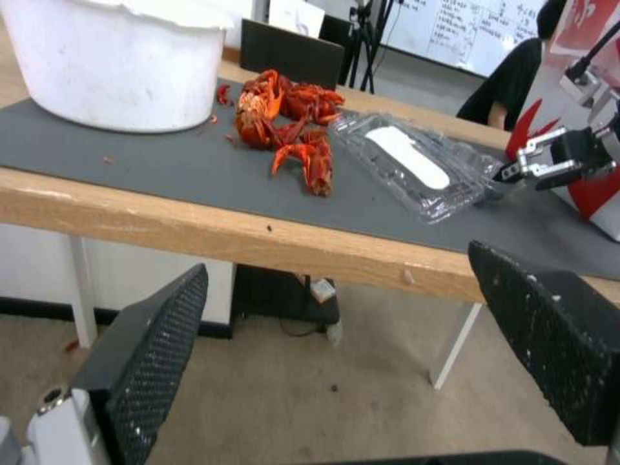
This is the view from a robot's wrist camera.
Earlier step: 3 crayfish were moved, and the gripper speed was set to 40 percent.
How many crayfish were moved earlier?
Earlier, 3 crayfish were moved.
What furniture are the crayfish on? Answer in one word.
Table
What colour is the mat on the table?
The mat is dark grey.
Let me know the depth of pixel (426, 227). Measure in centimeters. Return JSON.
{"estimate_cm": 31.1}
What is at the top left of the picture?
It is a large white plastic tub.
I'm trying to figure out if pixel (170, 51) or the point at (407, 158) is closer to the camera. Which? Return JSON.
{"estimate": "pixel (170, 51)"}
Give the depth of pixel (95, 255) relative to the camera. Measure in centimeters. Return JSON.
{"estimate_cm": 102.3}
